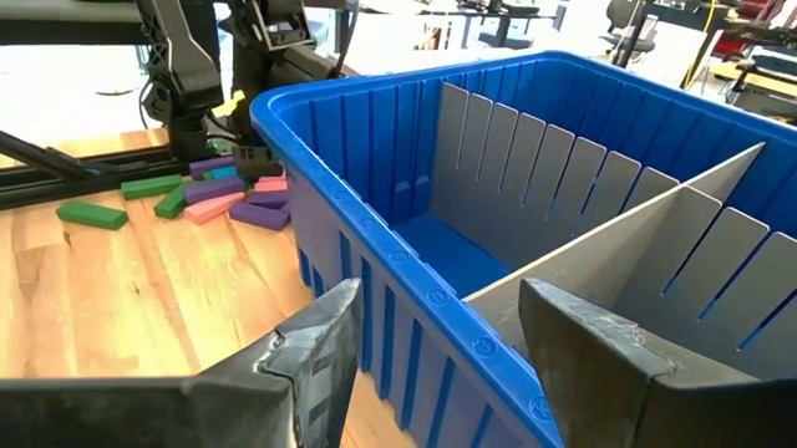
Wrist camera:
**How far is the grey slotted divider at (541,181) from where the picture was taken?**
0.409 m

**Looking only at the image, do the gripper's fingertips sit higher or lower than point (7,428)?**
higher

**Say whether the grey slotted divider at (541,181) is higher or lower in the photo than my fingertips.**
higher

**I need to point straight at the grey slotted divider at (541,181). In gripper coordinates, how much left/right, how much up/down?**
0.126 m to the right and 0.046 m down

